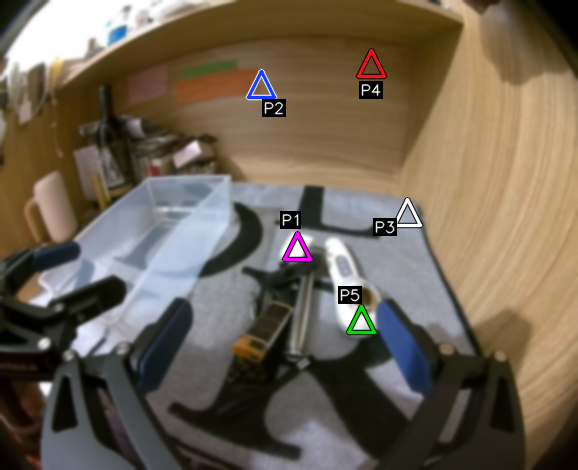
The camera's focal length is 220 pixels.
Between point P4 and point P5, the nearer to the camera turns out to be point P5.
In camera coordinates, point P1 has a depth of 9.9 in.
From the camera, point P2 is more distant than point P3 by 2.2 in.
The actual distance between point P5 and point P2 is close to 18.2 in.
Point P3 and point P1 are 8.4 in apart.
